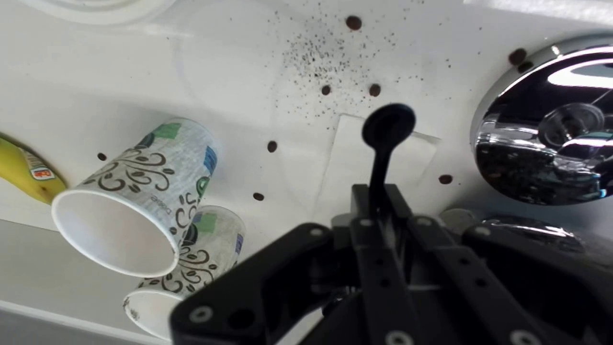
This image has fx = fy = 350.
Which of the paper cup @ <124, 214> or the banana @ <24, 170> would come nearer the other if slid rightward in the camera's view?
Answer: The banana
Listing them left to right as the camera sees them, which should I name first, the paper cup @ <124, 214> or the banana @ <24, 170>?
Answer: The banana
